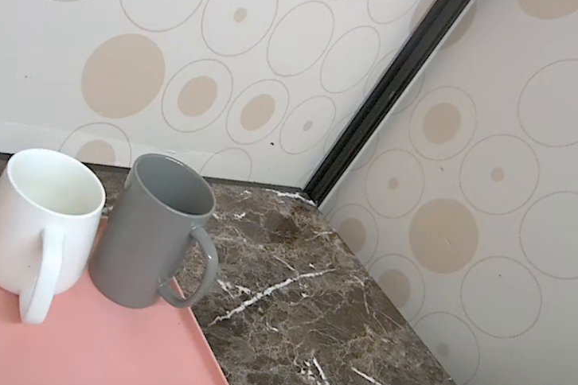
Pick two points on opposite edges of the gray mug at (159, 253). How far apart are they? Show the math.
Physical size ~ 12.9 cm
Edge pixels: (135, 307), (196, 173)
Size in the image = sqrt((196 - 135)**2 + (307 - 173)**2) = 147 px
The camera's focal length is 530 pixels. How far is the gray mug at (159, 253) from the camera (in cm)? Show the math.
Depth = focal length * physical size / size in the image = 530 * 12.9 / 147 = 46.5 cm
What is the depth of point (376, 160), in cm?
88.3
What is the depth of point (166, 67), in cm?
65.0
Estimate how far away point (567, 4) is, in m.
0.684
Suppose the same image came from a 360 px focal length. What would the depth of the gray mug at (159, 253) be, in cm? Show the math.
Depth = focal length * physical size / size in the image = 360 * 12.9 / 147 = 31.6 cm
